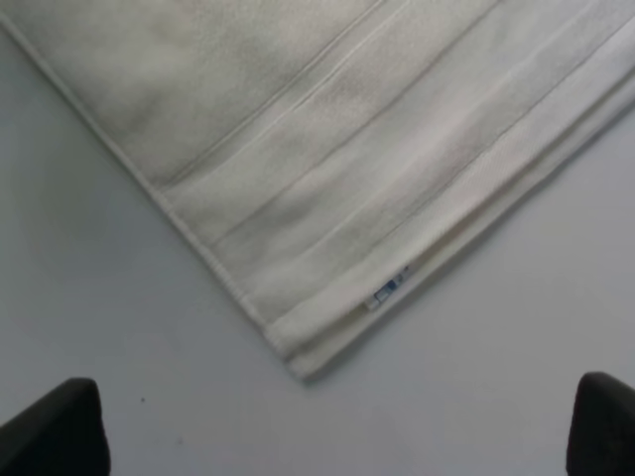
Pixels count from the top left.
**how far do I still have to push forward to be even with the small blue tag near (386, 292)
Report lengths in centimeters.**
15.5 centimeters

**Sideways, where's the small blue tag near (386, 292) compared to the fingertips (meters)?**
right by 0.030 meters

